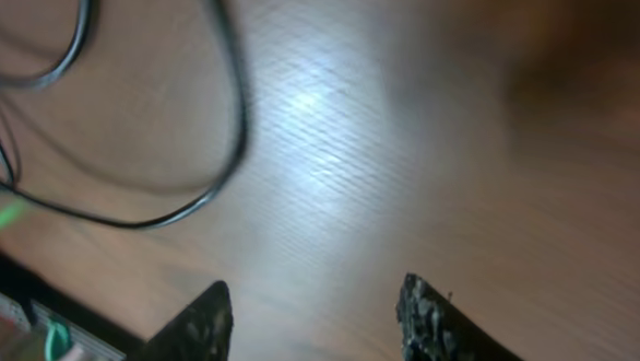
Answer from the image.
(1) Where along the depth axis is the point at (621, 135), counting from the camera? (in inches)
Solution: around 4.1 inches
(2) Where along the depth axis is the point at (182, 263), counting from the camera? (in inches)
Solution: around 9.2 inches
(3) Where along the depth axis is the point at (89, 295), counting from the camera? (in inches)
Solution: around 13.2 inches
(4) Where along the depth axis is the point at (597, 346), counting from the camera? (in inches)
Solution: around 6.1 inches
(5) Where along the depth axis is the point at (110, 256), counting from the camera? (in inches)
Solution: around 10.5 inches
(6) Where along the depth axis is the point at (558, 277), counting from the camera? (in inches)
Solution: around 5.5 inches
